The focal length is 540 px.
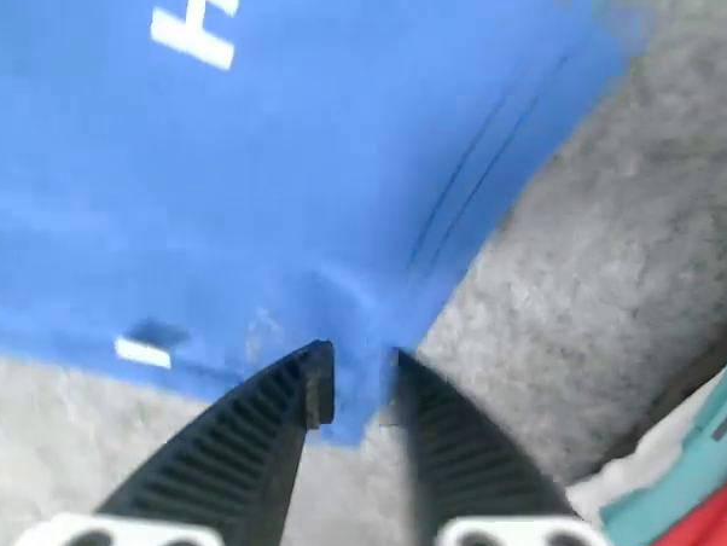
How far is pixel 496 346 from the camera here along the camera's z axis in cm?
18.6

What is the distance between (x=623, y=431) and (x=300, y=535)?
13.4cm

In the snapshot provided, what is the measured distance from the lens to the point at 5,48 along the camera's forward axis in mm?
147

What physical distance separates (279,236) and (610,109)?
0.333 feet

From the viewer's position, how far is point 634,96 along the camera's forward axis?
0.151 metres

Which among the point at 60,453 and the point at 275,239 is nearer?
the point at 275,239

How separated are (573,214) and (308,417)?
0.102 metres

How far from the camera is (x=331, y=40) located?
147mm

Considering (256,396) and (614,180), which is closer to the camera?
(256,396)

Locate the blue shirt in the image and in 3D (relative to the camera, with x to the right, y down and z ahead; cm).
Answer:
(274, 160), at (-2.5, -3.2, 15.4)

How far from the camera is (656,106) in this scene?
152 mm

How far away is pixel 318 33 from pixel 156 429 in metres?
0.151

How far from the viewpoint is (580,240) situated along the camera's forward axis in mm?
169

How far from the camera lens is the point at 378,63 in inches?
5.78

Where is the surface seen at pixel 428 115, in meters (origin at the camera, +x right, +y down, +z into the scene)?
(0.018, -0.043, 0.149)

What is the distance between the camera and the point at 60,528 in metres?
0.072

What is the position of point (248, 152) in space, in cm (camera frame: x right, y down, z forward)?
(-3.2, -3.4, 15.4)

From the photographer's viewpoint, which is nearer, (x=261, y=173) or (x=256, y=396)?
(x=256, y=396)
